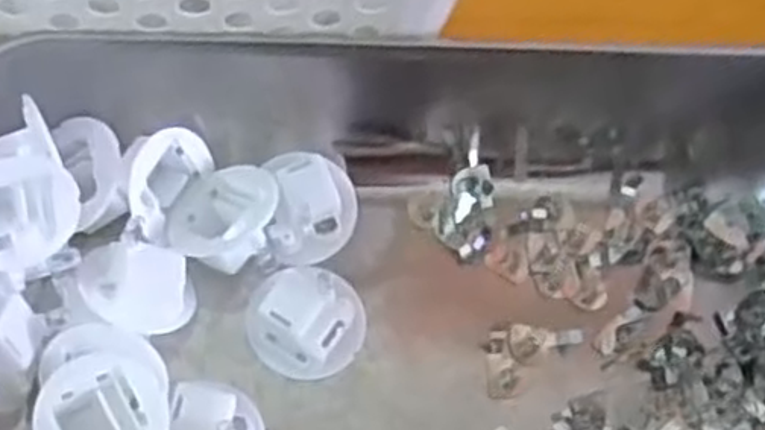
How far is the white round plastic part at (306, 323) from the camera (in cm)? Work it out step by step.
Opposite edges: (245, 323), (367, 323)
Real size ≈ 3.4 cm
Apparent size = 367 - 245 = 122 px
Focal length ≈ 1000 px
Depth = focal length · real size / apparent size = 1000 · 3.4 / 122 = 27.9 cm
